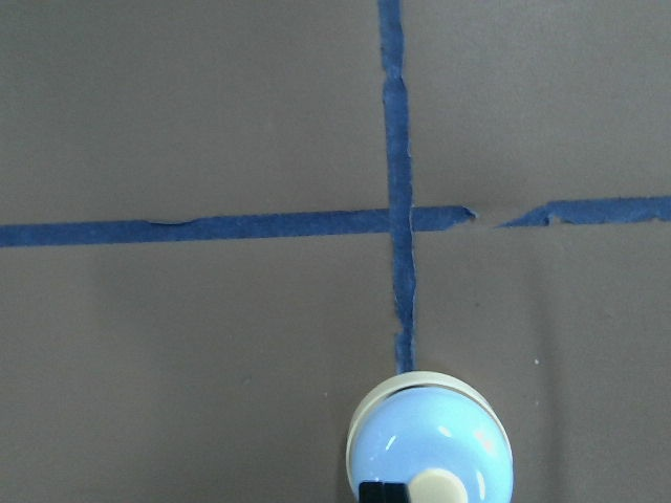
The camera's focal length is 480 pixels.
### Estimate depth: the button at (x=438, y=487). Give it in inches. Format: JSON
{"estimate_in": 6.2}

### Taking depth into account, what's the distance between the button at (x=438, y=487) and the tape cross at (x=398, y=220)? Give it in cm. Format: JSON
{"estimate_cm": 10.0}

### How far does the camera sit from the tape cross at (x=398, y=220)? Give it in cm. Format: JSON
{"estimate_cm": 20.1}

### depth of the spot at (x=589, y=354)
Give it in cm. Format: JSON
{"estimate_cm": 19.4}

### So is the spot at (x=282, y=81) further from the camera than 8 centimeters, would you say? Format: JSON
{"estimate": true}

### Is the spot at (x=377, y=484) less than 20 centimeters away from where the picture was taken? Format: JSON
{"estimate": true}

